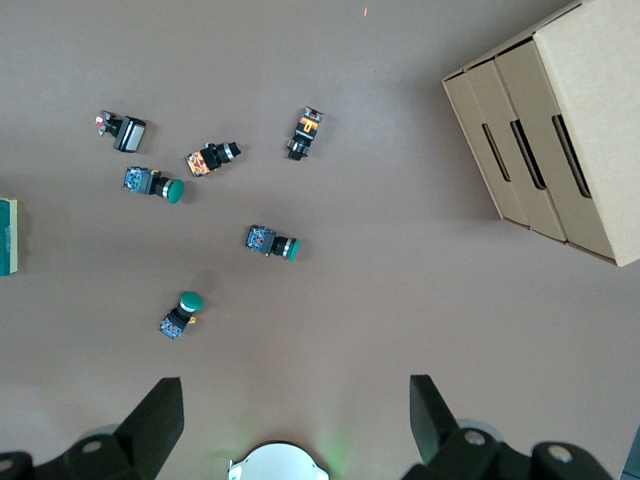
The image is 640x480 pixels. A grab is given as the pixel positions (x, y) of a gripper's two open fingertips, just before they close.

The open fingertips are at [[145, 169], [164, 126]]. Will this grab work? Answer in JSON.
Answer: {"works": false, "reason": "misses"}

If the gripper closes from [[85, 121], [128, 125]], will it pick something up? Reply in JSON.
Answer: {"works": false, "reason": "finger_hits_object"}

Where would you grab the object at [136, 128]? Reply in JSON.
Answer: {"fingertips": [[114, 106], [133, 155]]}

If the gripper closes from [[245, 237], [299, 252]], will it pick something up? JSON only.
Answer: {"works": true}

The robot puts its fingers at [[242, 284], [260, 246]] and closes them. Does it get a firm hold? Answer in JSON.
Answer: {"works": false, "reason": "finger_hits_object"}

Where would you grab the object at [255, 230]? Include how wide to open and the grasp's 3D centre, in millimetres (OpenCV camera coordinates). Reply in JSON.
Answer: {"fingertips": [[267, 257], [279, 225]], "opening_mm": 56, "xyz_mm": [-78, -1, 621]}

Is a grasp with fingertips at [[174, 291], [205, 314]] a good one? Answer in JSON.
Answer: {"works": true}

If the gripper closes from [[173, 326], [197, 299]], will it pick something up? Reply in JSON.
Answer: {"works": false, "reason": "too_narrow"}

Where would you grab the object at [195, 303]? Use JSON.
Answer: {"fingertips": [[170, 302], [200, 323]]}

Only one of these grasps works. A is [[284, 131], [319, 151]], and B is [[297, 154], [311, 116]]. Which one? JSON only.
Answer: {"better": "A", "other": "too_narrow"}

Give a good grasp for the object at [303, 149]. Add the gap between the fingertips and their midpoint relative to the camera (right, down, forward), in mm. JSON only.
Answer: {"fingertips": [[289, 129], [319, 143]], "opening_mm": 49, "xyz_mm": [-27, -158, 580]}

